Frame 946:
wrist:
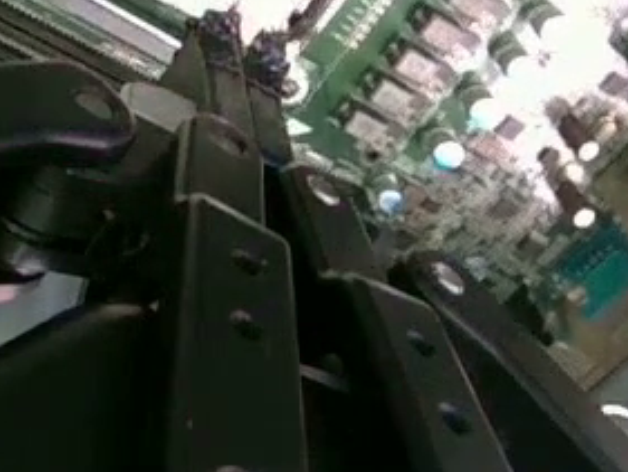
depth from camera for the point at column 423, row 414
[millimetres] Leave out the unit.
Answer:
86
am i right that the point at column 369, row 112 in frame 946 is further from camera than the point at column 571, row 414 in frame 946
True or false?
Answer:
True.
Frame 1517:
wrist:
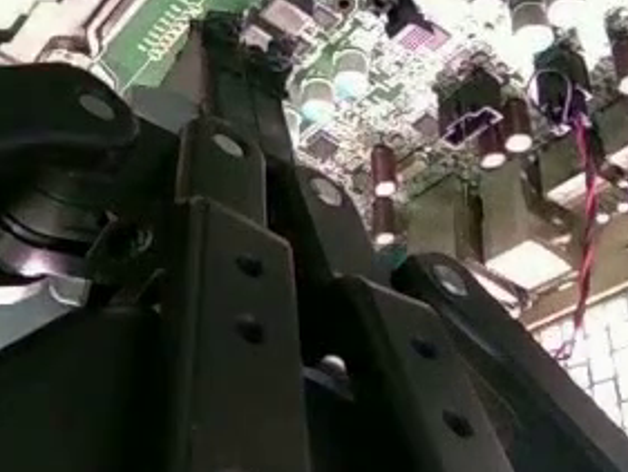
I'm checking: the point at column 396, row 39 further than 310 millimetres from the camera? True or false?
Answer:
False.
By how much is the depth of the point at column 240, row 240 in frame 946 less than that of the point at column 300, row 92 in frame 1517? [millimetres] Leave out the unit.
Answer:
129
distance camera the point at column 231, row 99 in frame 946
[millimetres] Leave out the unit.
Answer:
136
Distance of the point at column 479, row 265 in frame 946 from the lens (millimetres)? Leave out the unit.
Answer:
275
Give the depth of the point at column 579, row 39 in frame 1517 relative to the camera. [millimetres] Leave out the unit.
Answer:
207
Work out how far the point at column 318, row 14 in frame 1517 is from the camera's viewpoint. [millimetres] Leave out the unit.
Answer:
204
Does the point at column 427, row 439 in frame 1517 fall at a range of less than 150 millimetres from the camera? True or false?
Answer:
True.
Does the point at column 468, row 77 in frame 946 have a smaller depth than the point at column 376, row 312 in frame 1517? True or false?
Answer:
False.
